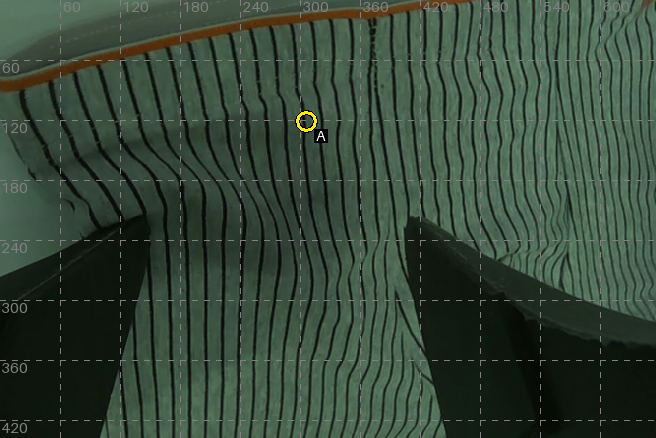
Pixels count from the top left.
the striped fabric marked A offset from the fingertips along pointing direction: 3.0 centimetres
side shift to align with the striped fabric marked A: 1.0 centimetres right
